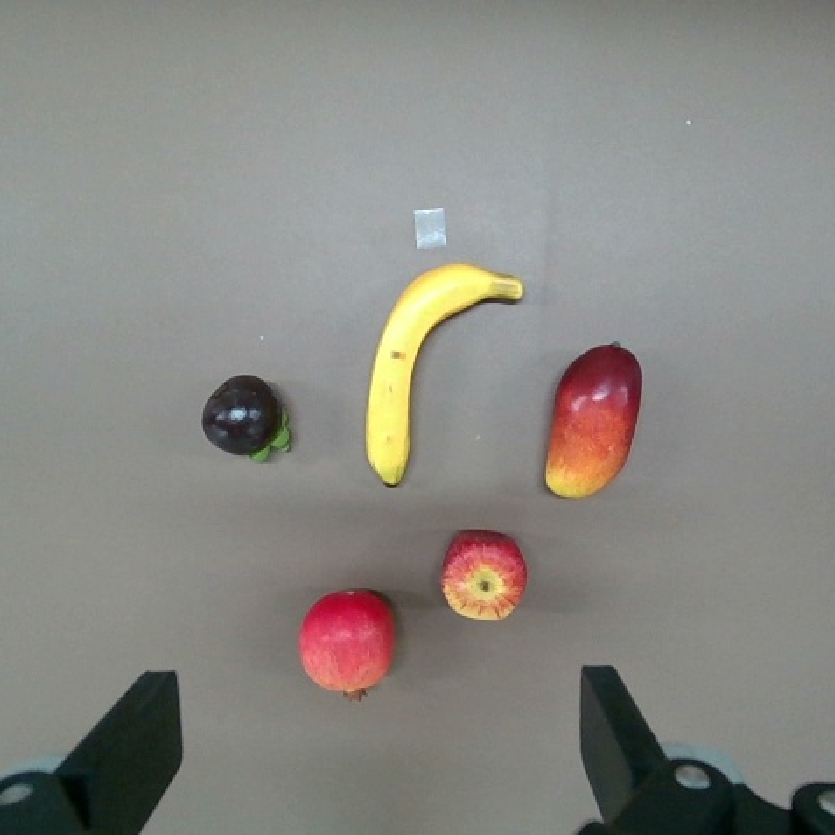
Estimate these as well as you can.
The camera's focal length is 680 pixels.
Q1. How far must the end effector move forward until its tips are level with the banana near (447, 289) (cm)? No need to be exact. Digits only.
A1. 36

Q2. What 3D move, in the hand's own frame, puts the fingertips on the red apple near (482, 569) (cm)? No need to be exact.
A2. 5 right; 7 down; 34 forward

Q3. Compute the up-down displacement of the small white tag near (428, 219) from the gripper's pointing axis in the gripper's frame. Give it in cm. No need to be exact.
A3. 19 up

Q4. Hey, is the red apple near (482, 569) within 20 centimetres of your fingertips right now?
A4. No.

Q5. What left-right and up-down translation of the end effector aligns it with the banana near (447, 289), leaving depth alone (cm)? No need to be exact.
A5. 2 right; 14 up

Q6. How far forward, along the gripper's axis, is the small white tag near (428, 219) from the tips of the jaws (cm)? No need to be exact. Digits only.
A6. 39

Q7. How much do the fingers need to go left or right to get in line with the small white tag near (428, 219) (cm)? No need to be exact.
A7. 1 right

